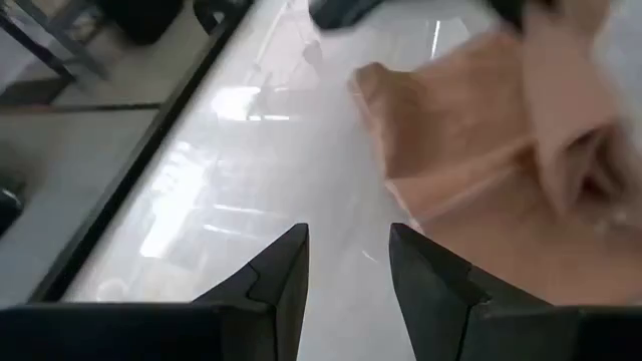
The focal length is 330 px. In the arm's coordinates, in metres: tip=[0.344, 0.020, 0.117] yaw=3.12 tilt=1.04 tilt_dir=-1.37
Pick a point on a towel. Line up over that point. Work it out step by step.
Towel: at (482, 161)
Spot straight below the gripper: (412, 327)
Offset right in the picture: about 0.068 m
Offset up in the picture: about 0.098 m
Picture right, in the arm's axes = (cos(yaw), sin(yaw)) = (cos(3.12), sin(3.12)) = (-1.000, 0.022)
Picture up, in the arm's axes = (-sin(yaw), cos(yaw)) = (-0.022, -1.000)
Move = offset right * picture right + offset up * picture up = 0.068 * (-1.000, 0.022) + 0.098 * (-0.022, -1.000) = (-0.070, -0.097) m
Target = tip + move = (0.344, 0.020) + (-0.070, -0.097) = (0.274, -0.077) m
Distance to move = sqrt((-0.070)^2 + (-0.097)^2) = 0.120 m
Lined up before the move (within 0.02 m)? 0.120 >= 0.02, so no
